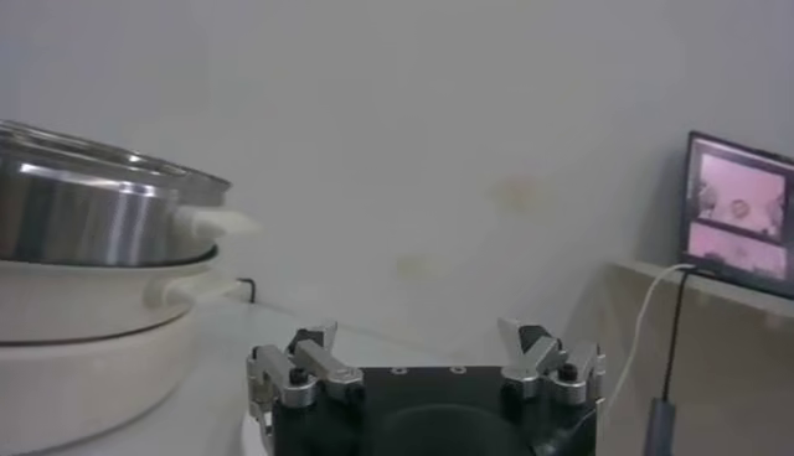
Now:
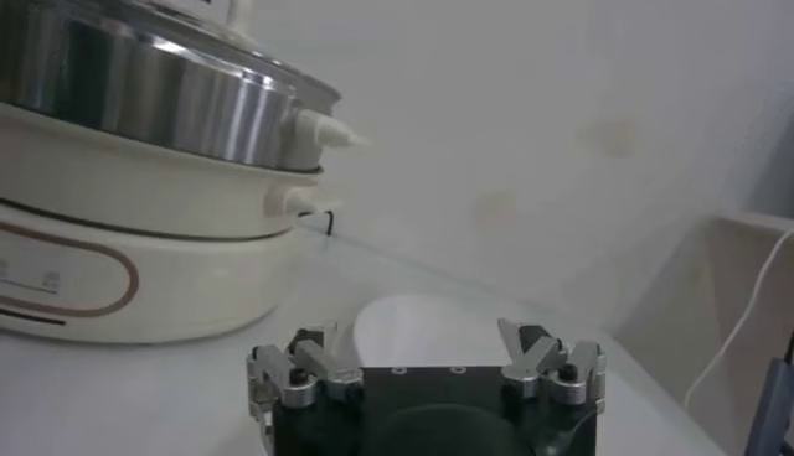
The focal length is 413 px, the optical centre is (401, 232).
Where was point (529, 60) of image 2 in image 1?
[434, 129]
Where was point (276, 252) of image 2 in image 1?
[167, 340]
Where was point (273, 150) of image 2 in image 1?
[159, 248]
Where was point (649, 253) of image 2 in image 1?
[557, 299]
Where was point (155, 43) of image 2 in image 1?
[22, 169]
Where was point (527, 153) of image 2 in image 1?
[439, 212]
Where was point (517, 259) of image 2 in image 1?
[439, 312]
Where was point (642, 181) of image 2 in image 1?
[544, 234]
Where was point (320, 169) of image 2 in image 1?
[215, 252]
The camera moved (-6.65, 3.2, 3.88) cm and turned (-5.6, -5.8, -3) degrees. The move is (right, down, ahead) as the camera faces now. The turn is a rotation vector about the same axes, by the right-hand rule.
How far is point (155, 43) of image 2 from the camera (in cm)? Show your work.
Match in image 1: (22, 169)
Lens distortion: small
Corrected for the turn = (22, 169) rotated by (5.6, 5.8, 3) degrees = (90, 116)
Shift in y = 116 − 43 = 73 px
Pixels from centre = 116 − 232 = -116 px
Depth = (focal length × move down − pixels from centre × move ahead) ÷ shift = (413 × 3.2 − (-116) × 3.88) ÷ 73 = (1321.6 − (-450.08)) ÷ 73 = 1771.68 ÷ 73 = 24.3 cm
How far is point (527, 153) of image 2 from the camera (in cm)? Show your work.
Match in image 1: (439, 212)
Lens distortion: small
Corrected for the turn = (439, 212) rotated by (5.6, 5.8, 3) degrees = (484, 174)
Shift in x = 484 − 527 = -43 px
Pixels from centre = 484 − 401 = 83 px
Depth = (focal length × move right − pixels from centre × move ahead) ÷ shift = (413 × (-6.65) − 83 × 3.88) ÷ (-43) = (-2746.45 − 322.04) ÷ (-43) = -3068.49 ÷ (-43) = 71.4 cm
